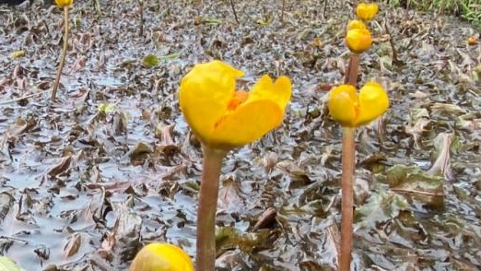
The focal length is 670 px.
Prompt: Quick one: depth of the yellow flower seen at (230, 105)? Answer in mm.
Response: Estimated at 266 mm.

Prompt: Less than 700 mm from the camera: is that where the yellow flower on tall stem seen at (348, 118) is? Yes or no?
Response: yes

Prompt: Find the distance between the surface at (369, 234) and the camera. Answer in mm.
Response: Maybe 525 mm.

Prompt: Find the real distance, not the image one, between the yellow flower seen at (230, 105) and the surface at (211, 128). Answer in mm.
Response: Estimated: 12 mm.

